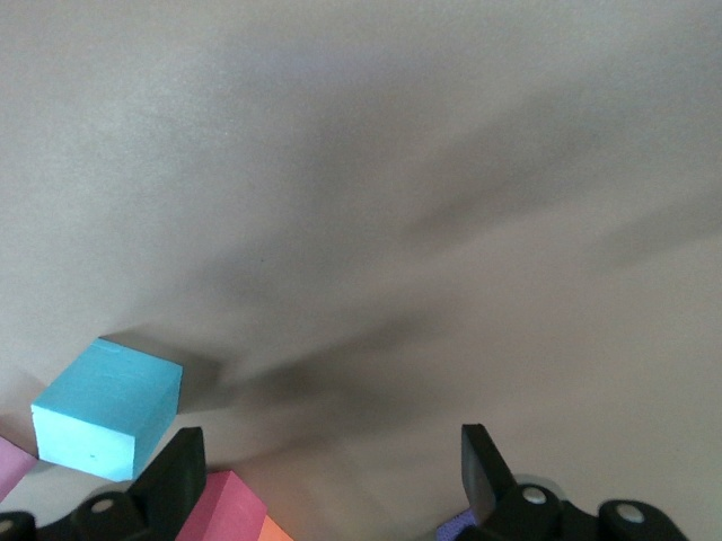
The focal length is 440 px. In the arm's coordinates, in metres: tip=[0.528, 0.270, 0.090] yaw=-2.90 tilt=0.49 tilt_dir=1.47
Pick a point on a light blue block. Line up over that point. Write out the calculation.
Light blue block: pixel (102, 417)
Going straight down, the gripper lands at: (371, 290)
Offset right in the picture ~ -0.152 m
Offset up in the picture ~ -0.070 m
Picture right, in the arm's axes = (cos(yaw), sin(yaw)) = (cos(-2.90), sin(-2.90)) = (-0.971, -0.239)
Picture up, in the arm's axes = (-sin(yaw), cos(yaw)) = (0.239, -0.971)
Move = offset right * picture right + offset up * picture up = -0.152 * (-0.971, -0.239) + (-0.070) * (0.239, -0.971) = (0.131, 0.104) m
New position = tip + move = (0.528, 0.270) + (0.131, 0.104) = (0.659, 0.374) m
Length of the move = sqrt(0.131**2 + 0.104**2) = 0.167 m
Already lined up (within 0.02 m)? 0.167 >= 0.02, so no
